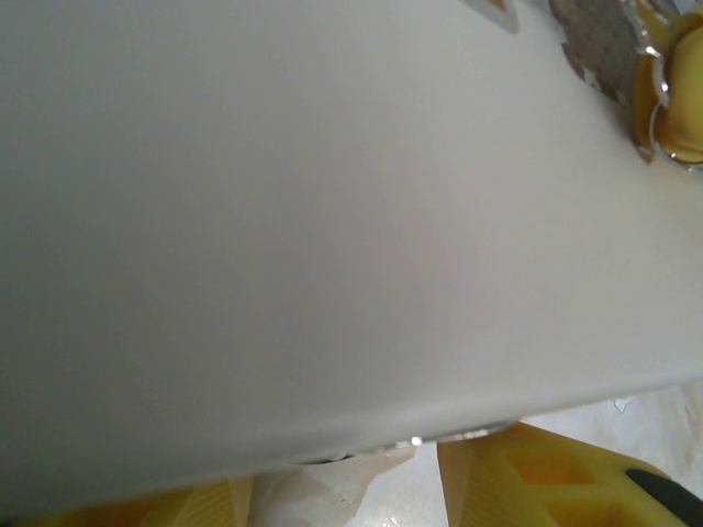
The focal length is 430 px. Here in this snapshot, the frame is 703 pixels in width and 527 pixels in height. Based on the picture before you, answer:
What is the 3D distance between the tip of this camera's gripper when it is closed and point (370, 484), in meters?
0.038

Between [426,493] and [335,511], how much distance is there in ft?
0.106

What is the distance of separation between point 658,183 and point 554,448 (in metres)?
0.051

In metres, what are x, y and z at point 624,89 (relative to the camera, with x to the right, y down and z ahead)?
(0.051, -0.032, 0.078)

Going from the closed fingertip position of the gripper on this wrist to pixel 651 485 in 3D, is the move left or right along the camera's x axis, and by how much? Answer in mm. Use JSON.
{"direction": "right", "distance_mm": 42}

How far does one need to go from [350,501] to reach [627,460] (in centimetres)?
7.2

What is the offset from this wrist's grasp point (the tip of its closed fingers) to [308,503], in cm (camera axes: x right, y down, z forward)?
(-1.0, 2.5, 1.5)

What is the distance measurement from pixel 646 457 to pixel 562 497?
196 millimetres

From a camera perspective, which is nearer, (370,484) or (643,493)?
(643,493)

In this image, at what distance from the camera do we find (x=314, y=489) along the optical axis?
0.363 ft

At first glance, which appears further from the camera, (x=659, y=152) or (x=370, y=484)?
(x=370, y=484)

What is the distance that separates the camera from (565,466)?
0.069m

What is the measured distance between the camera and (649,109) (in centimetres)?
6.8

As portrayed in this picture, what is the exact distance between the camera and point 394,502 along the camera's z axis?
12.2 cm

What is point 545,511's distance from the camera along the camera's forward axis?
2.18 inches

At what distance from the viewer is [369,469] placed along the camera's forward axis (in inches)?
4.77

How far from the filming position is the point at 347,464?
0.118 m

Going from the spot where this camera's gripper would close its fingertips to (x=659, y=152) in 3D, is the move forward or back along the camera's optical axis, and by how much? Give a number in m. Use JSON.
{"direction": "back", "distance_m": 0.024}

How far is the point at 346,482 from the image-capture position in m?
0.116

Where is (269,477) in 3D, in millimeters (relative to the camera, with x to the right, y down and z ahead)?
(-18, 51, 105)

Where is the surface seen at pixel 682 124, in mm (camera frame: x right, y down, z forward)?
(51, -21, 64)

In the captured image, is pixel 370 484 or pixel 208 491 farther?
pixel 370 484

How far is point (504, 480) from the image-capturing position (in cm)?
6.1
